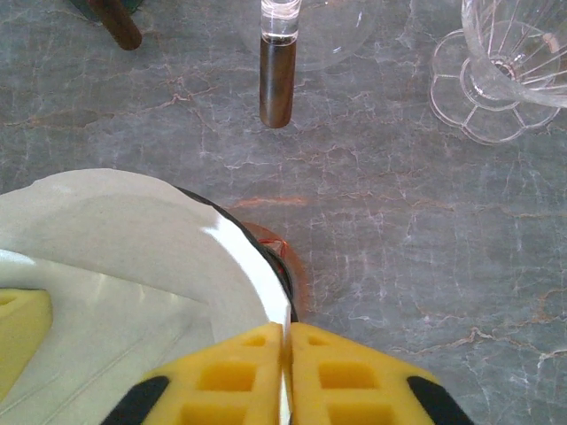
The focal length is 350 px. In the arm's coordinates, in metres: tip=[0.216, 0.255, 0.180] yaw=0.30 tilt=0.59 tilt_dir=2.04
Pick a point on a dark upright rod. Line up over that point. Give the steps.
Dark upright rod: pixel (276, 80)
Spot straight below the gripper: (312, 286)
Offset right in the image ≈ -0.018 m
Offset up in the image ≈ 0.126 m
Image right, in the arm's axes = (cos(yaw), sin(yaw)) = (cos(0.30), sin(0.30)) = (0.955, 0.296)
Image up, in the arm's axes = (-sin(yaw), cos(yaw)) = (-0.296, 0.955)
Move = offset right * image right + offset up * image up = -0.018 * (0.955, 0.296) + 0.126 * (-0.296, 0.955) = (-0.054, 0.115) m
Goal = tip + move = (0.216, 0.255) + (-0.054, 0.115) = (0.162, 0.370) m
Distance to move = sqrt((-0.054)^2 + 0.115^2) = 0.127 m
Already lined up (within 0.02 m)? 0.127 >= 0.02, so no
